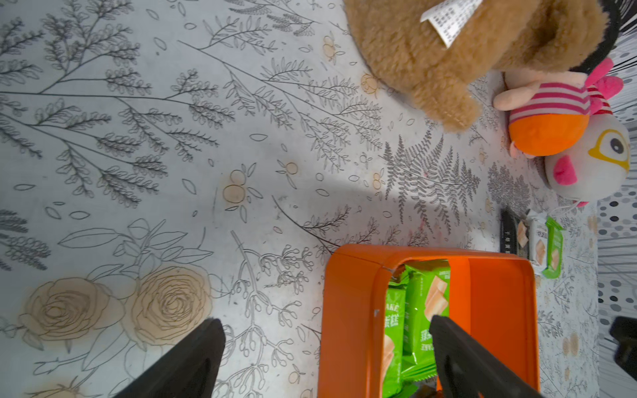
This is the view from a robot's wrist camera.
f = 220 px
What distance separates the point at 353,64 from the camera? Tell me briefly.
19.2 centimeters or so.
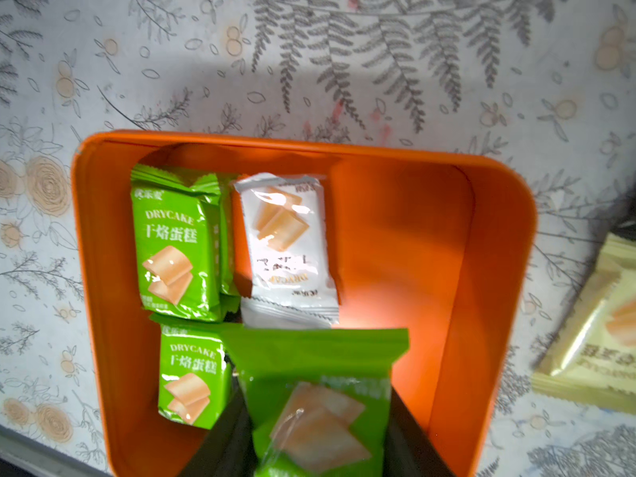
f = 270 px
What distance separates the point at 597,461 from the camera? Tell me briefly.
16.5 centimeters or so.
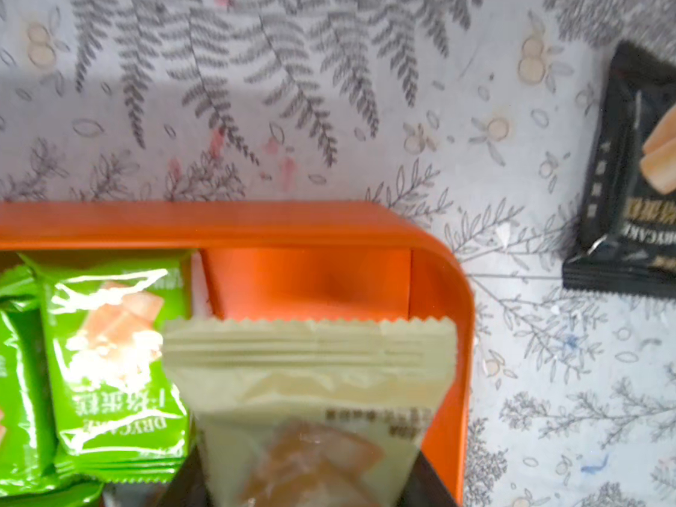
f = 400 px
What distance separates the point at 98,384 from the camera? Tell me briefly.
12.7 centimeters or so.
